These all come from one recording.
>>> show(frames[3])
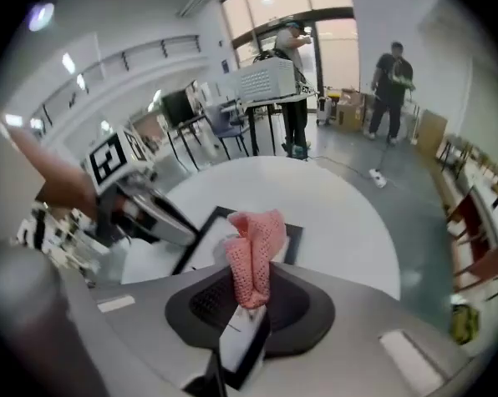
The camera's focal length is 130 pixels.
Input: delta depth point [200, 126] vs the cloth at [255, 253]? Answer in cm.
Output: 333.6 centimeters.
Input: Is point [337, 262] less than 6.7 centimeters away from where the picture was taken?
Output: No.
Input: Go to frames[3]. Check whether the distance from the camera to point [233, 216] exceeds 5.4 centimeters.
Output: Yes.
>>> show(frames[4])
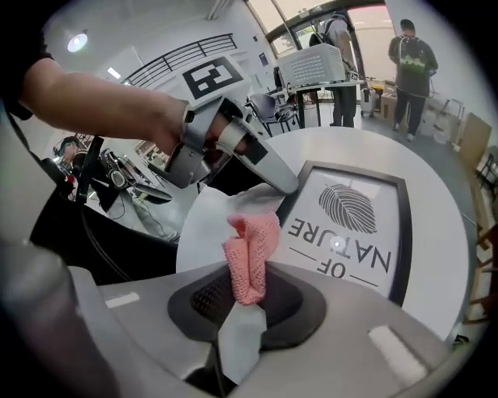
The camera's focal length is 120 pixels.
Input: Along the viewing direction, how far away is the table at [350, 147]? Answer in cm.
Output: 17.4 centimeters.
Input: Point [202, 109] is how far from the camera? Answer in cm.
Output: 8.8 centimeters.
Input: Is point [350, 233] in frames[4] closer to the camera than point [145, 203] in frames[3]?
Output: Yes.
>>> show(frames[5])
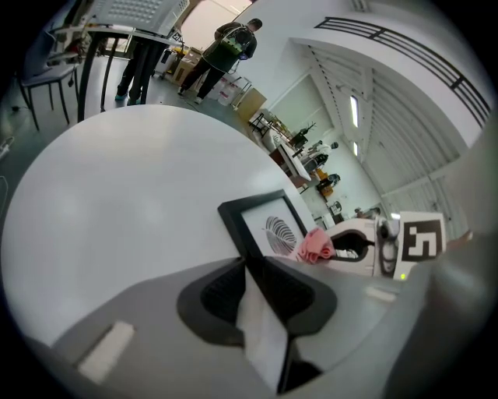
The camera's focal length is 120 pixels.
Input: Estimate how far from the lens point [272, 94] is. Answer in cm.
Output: 271.1 centimeters.
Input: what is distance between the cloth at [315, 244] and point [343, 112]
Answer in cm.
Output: 518.4 centimeters.
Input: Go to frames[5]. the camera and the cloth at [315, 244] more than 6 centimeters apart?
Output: Yes.
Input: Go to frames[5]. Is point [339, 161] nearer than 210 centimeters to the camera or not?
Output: No.
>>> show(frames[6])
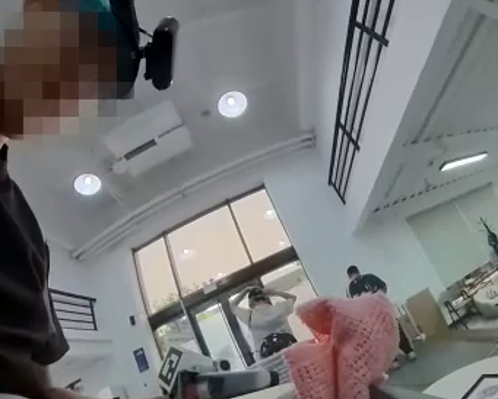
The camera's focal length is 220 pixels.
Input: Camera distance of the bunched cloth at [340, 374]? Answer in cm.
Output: 6.4 centimeters.
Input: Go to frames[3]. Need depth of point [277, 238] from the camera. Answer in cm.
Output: 9.7 centimeters.
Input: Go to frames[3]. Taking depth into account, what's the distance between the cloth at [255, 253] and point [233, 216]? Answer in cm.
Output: 3.5 centimeters.
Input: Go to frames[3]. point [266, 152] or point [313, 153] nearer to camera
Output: Point [313, 153].
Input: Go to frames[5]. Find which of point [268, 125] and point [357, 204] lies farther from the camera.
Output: Point [357, 204].
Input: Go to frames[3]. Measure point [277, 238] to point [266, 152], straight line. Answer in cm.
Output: 183.7 centimeters.
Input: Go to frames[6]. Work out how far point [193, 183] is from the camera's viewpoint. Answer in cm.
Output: 498.7 centimeters.
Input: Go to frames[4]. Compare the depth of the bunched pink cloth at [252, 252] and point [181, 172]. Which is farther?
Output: Point [181, 172].
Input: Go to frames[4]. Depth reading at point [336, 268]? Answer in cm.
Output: 8.5 centimeters.
